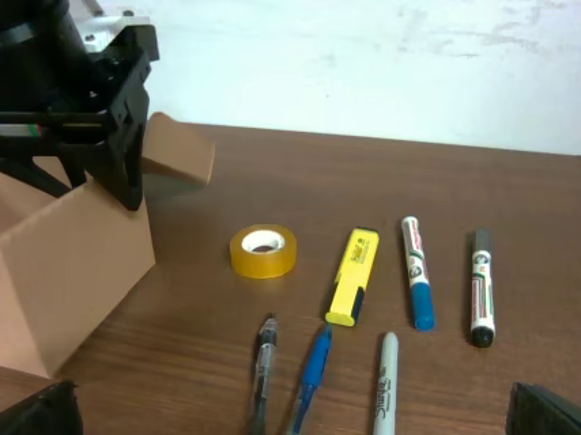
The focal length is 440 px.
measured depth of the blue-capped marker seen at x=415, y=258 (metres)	0.37
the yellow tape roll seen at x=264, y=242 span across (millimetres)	54
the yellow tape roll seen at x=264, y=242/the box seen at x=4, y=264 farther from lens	yellow tape roll
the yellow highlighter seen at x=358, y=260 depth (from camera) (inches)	14
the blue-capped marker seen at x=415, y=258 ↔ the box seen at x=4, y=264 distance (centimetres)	28
